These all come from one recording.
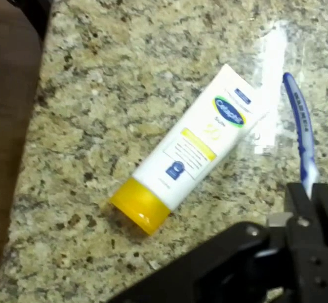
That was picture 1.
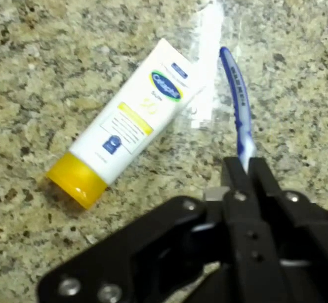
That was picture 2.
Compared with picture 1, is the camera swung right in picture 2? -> yes
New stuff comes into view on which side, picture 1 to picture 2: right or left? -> right
